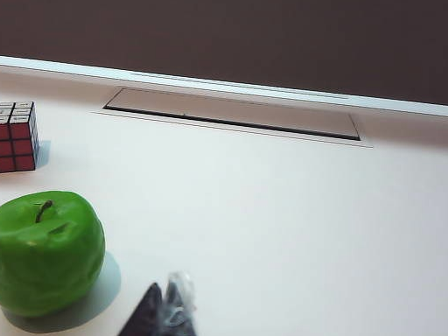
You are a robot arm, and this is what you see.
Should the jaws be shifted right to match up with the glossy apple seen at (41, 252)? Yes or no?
No.
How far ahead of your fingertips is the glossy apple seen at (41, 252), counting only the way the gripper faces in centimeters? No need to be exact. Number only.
10
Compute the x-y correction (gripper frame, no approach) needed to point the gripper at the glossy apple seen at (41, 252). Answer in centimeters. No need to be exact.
left by 9 and down by 10
